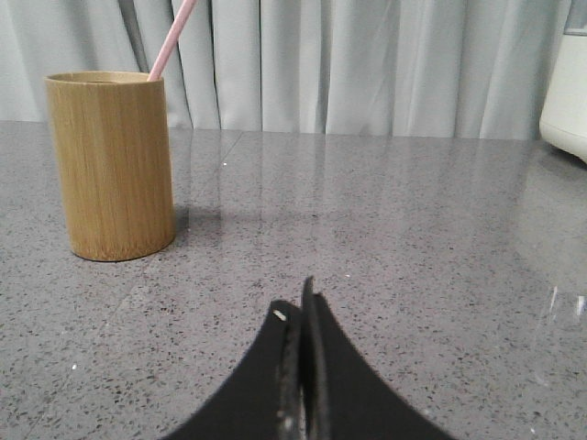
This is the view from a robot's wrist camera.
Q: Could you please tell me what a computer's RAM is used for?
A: Temporarily storing data in use
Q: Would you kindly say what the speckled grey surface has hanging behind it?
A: A pale, pleated curtain
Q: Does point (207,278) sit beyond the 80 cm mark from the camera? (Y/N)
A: N.
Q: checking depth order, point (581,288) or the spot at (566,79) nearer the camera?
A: point (581,288)
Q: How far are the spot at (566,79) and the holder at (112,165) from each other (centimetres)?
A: 59.0
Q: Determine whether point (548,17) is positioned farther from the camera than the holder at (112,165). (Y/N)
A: Y.
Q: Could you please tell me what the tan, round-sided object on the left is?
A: It is a cylindrical container that looks like a cup or utensil holder.
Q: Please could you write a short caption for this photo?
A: Gripper facing a speckled countertop
